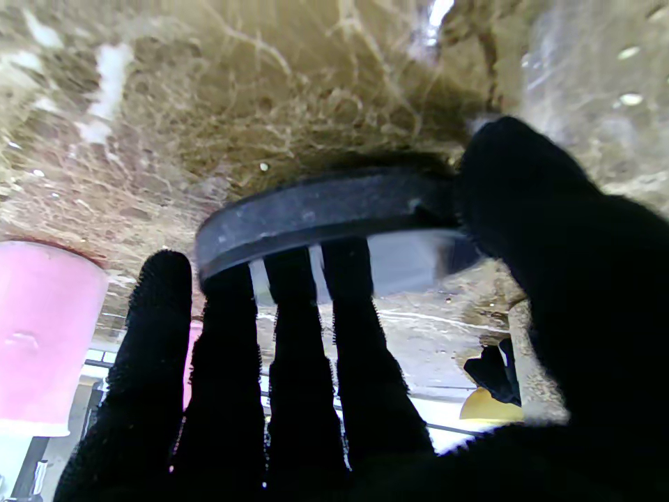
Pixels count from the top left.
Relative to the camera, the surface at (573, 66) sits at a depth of 0.080 meters.
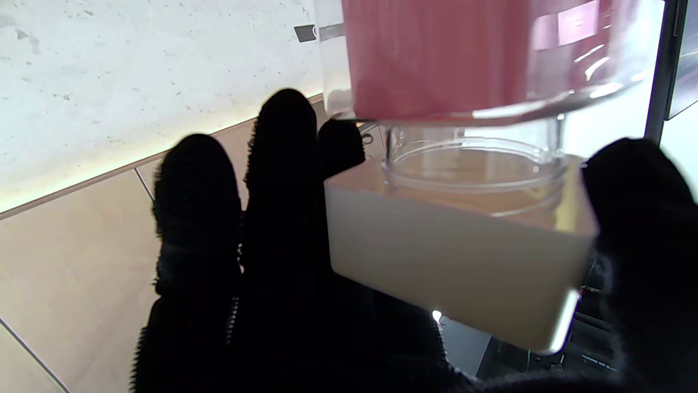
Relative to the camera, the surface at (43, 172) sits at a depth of 0.401 meters.
